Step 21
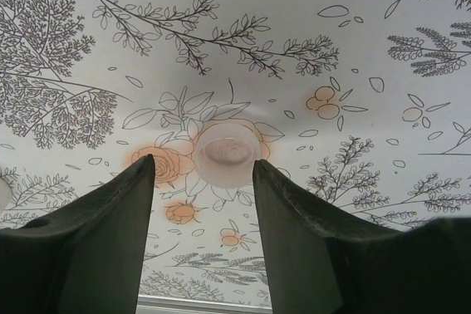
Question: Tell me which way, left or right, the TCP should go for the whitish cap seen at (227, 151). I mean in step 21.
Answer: right

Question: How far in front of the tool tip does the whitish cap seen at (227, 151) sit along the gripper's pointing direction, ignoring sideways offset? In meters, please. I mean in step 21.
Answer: approx. 0.015 m

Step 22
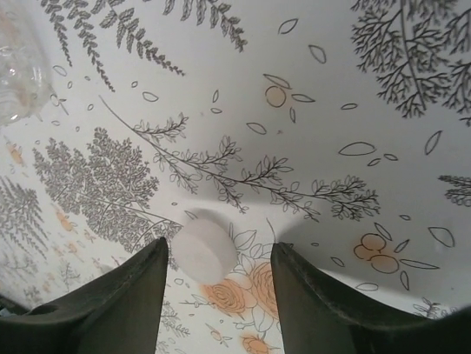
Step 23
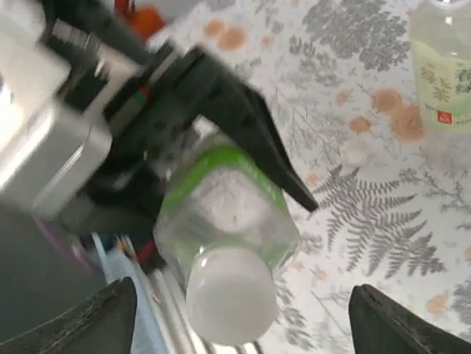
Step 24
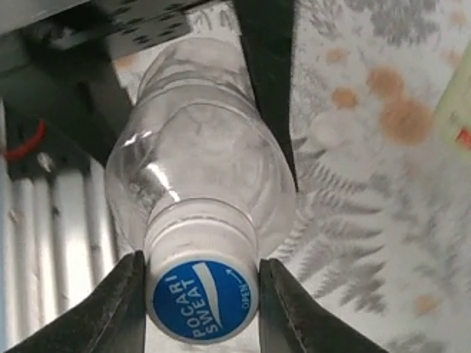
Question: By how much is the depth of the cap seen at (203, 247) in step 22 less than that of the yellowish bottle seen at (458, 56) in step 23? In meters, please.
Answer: 0.170 m

